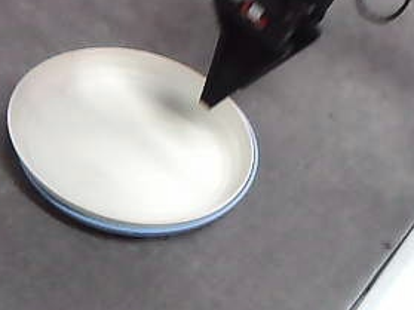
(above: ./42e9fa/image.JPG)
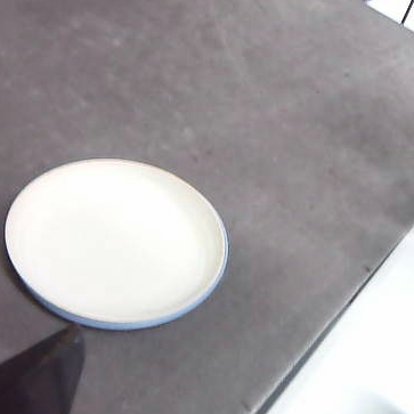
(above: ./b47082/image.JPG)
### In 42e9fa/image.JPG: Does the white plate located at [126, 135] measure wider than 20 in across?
Nope.

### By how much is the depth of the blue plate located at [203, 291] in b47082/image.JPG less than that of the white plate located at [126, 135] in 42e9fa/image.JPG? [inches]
3.3

